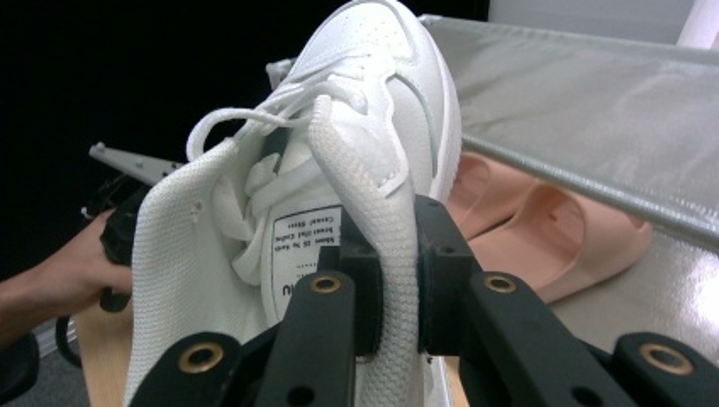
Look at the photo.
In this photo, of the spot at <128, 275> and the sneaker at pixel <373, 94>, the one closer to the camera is the sneaker at pixel <373, 94>.
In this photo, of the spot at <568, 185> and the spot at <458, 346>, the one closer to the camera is the spot at <458, 346>.
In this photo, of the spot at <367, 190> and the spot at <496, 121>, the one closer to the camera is the spot at <367, 190>.
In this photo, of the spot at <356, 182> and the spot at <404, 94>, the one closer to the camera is the spot at <356, 182>.
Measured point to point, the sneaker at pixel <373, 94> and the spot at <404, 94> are 0.02 metres apart.
